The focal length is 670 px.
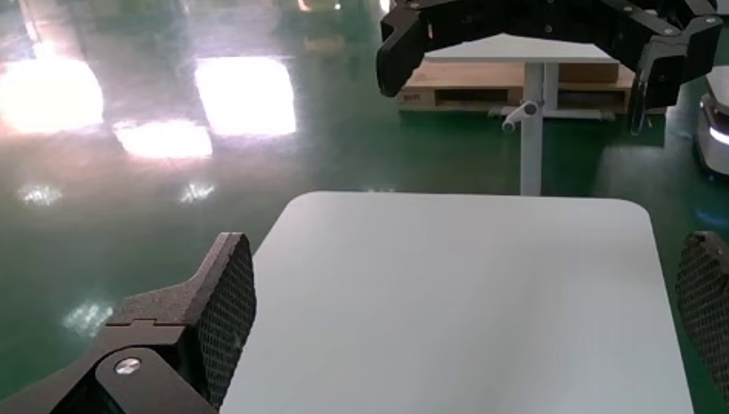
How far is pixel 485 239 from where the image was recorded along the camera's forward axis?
899mm

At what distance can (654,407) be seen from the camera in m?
0.66

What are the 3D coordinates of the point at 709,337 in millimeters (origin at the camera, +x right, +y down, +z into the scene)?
(73, 28, 137)

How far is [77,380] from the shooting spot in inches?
4.25

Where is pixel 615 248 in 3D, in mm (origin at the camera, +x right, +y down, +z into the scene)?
(339, 56, 880)

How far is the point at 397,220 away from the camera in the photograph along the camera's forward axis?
3.058 feet

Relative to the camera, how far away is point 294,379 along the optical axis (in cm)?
69.2

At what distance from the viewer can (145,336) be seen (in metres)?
0.12

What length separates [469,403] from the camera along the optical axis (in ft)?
2.17

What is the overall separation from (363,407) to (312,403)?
0.165 ft

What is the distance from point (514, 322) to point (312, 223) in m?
0.32

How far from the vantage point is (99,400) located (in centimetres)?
10.8

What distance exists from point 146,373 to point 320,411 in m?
0.58

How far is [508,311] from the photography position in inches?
30.55

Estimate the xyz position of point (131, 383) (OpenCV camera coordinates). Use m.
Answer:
(-0.036, 0.027, 0.105)
